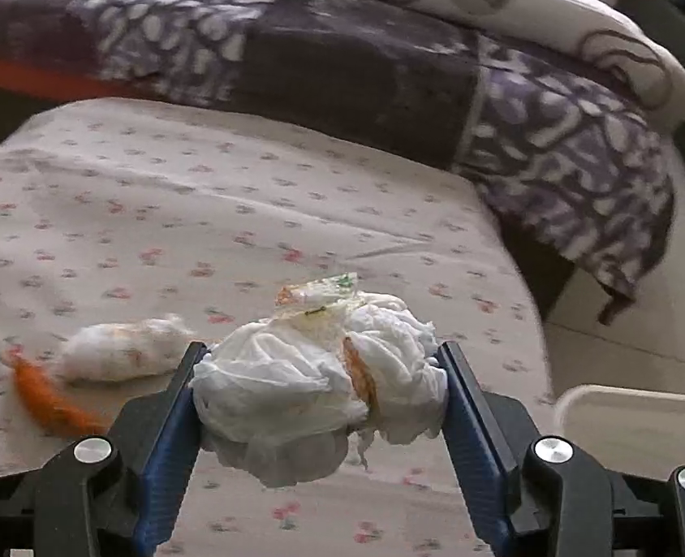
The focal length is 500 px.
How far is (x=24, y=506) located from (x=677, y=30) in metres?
1.83

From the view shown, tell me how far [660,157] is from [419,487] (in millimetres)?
483

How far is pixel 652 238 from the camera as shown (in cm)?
53.1

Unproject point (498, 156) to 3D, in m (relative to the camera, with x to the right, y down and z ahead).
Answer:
(0.169, -0.129, 0.510)

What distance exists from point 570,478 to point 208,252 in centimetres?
33.2

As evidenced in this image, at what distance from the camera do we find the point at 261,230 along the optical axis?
0.39 m

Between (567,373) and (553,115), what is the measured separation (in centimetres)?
37.8

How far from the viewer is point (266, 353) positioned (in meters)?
0.10

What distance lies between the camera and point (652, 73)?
521 millimetres

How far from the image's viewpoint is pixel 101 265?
0.35 metres

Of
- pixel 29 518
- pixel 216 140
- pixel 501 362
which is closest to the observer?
pixel 29 518

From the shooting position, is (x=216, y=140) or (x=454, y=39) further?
(x=454, y=39)

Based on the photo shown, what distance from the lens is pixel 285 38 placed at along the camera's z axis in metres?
0.51

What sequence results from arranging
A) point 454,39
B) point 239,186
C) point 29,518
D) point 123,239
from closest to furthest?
point 29,518, point 123,239, point 239,186, point 454,39

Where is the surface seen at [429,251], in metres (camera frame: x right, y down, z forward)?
(0.071, -0.022, 0.405)

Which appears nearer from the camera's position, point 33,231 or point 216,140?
point 33,231

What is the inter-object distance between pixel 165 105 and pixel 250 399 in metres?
0.53

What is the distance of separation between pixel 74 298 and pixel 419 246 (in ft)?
0.89

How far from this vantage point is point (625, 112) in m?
0.50

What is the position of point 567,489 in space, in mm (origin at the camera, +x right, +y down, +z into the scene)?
(35, 34, 68)

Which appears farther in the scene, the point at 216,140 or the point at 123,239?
the point at 216,140

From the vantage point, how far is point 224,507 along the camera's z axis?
0.25m

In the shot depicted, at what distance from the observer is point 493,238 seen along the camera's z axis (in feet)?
1.45
